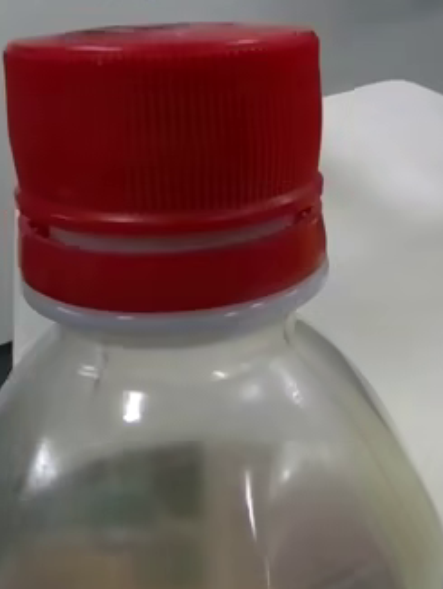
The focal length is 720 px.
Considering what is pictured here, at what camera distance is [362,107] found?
1022mm

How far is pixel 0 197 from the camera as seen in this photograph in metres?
1.874

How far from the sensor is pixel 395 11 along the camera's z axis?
1.968m

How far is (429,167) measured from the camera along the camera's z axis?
0.797 meters

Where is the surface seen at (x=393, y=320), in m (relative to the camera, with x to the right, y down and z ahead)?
(0.134, 0.021, 0.559)

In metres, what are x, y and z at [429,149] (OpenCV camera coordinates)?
(0.241, -0.169, 0.842)

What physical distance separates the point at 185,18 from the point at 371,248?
4.383 ft

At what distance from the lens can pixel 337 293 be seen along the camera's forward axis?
60.9cm

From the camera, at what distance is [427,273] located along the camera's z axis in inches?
24.10

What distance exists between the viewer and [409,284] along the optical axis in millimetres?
603

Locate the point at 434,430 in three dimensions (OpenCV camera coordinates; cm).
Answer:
(13.4, 8.6, 44.7)

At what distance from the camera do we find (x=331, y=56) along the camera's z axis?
197.7 centimetres

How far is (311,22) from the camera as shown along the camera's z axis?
6.296ft
